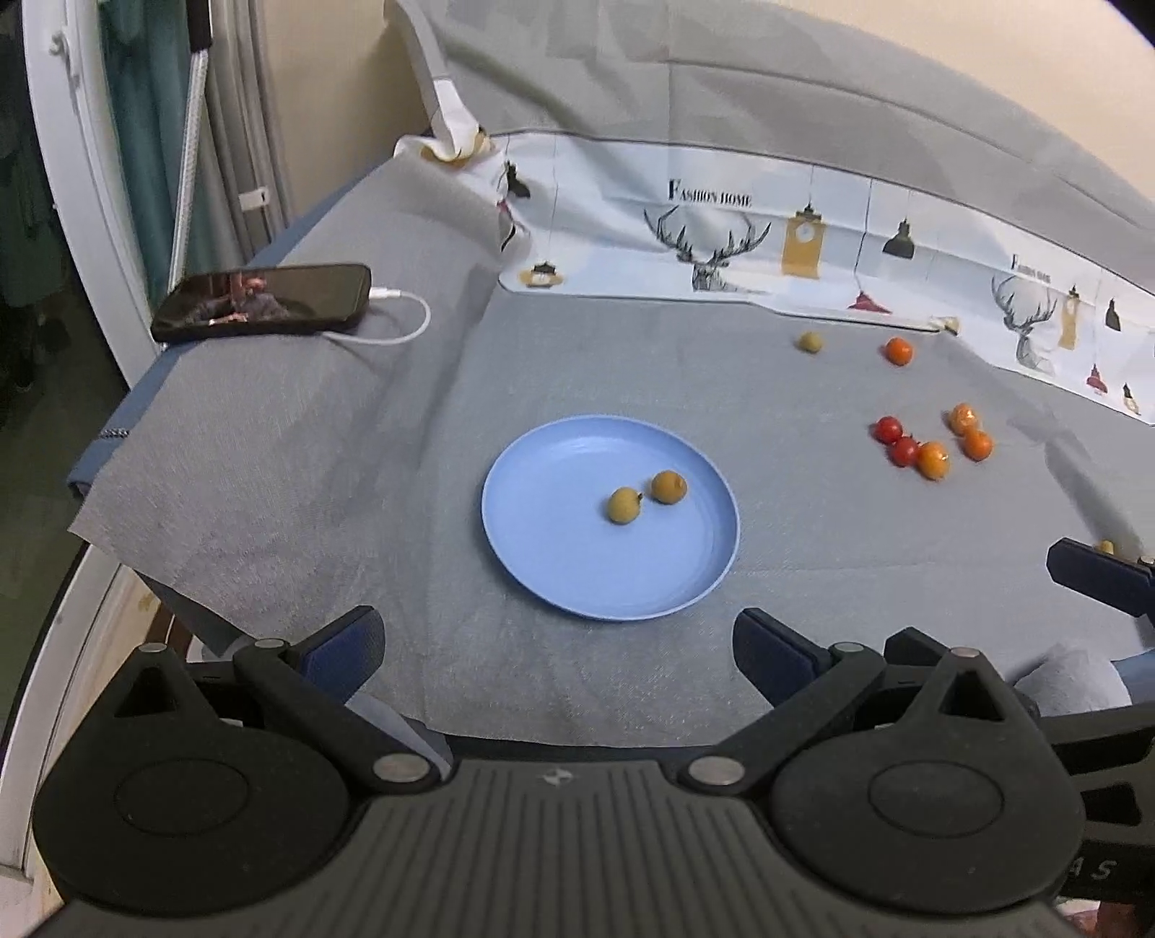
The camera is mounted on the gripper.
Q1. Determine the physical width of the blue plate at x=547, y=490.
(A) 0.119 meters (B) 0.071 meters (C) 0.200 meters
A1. C

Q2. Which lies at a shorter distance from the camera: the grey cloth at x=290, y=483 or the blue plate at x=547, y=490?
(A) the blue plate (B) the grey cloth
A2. B

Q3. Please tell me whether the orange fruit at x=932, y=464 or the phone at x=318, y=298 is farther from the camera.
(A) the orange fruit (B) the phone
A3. A

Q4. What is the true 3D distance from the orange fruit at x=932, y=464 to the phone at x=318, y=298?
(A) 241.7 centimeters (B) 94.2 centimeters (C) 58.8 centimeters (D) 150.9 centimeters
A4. C

